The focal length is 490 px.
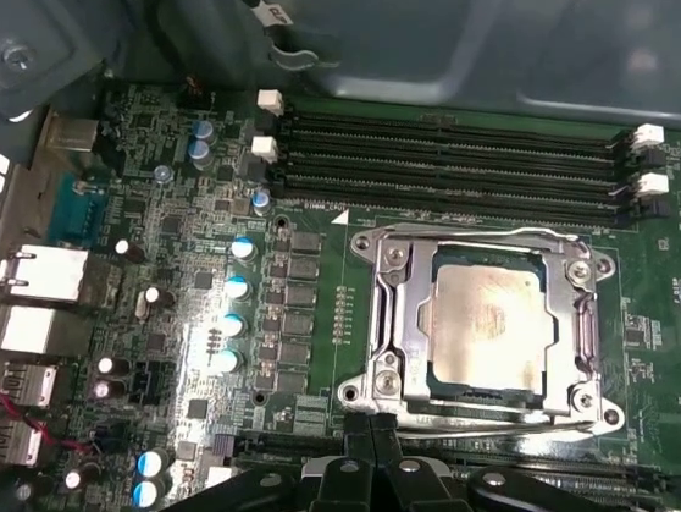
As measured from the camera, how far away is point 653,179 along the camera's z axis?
6.98 inches

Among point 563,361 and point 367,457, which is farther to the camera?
point 563,361

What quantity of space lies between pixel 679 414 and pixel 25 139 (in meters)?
0.25

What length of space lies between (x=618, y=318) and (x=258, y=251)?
139mm

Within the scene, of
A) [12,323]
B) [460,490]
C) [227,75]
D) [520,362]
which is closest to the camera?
[460,490]

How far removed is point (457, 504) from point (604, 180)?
15.4 centimetres

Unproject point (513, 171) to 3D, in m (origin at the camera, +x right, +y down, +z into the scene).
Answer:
(0.070, -0.034, 0.196)

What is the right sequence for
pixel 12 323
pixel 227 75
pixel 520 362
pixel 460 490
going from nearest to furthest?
pixel 460 490, pixel 12 323, pixel 520 362, pixel 227 75

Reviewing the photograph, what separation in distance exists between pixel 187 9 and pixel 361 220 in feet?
0.32

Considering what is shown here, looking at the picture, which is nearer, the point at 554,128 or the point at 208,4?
the point at 208,4

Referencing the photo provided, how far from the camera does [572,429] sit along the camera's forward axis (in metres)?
0.17

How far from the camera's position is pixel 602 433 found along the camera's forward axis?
0.567 ft

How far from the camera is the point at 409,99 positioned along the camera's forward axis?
204 millimetres

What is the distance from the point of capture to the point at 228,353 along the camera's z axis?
0.554 ft

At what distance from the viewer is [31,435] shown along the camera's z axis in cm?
15.4

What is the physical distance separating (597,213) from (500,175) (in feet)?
0.13

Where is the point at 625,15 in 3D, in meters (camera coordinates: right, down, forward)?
(0.089, -0.075, 0.149)

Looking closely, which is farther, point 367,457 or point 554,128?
point 554,128

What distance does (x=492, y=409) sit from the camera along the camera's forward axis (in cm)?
17.1

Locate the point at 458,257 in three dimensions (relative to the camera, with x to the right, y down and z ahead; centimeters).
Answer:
(4.4, 0.0, 18.3)

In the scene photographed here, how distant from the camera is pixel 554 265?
0.18 metres

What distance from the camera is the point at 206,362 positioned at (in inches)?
6.91

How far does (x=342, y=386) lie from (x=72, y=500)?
3.91 inches
